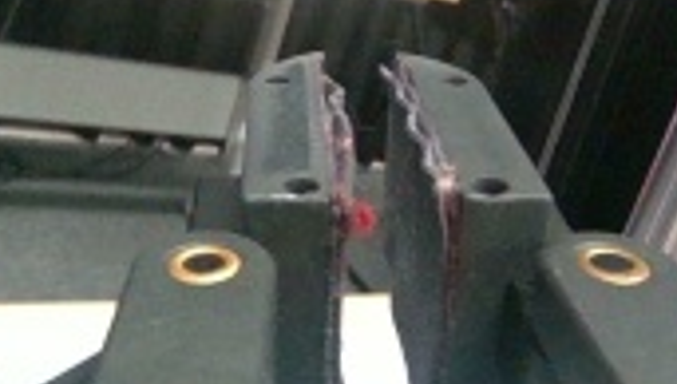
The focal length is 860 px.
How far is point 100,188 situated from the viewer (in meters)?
2.092

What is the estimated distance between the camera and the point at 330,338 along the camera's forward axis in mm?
84

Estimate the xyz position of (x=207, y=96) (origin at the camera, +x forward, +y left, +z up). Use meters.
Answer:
(1.819, 0.282, 0.205)

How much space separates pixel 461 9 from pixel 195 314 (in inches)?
68.20

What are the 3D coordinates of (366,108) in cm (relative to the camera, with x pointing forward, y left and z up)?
(225.5, -6.8, 22.1)

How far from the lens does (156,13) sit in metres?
1.956

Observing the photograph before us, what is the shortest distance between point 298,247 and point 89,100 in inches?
67.00

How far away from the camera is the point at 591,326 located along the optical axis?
2.60 inches

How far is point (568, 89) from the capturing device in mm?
1546

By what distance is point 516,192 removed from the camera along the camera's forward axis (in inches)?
3.09

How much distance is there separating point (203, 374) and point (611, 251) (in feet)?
0.122

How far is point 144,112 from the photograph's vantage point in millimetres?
1765

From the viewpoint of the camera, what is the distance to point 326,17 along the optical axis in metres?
2.166

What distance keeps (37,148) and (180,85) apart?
2.060ft

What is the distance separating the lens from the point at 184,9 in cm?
198.6

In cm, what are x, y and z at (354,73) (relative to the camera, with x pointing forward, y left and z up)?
(223.8, -3.8, 31.3)
